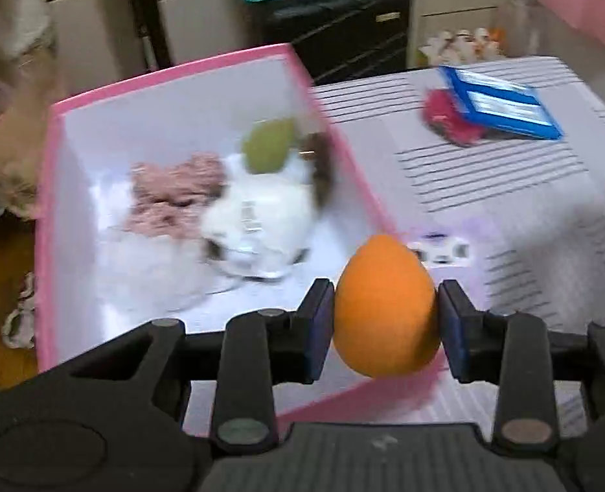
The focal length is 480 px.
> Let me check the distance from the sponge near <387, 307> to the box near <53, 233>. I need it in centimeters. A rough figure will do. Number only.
24
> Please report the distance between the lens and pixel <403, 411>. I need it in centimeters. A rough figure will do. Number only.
28
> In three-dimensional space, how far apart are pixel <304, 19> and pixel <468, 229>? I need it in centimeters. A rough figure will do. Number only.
69
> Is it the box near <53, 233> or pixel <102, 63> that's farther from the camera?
pixel <102, 63>
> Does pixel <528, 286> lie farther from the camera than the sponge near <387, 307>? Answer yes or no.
Yes.
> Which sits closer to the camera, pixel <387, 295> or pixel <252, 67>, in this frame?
pixel <387, 295>
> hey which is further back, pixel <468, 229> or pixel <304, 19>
pixel <304, 19>
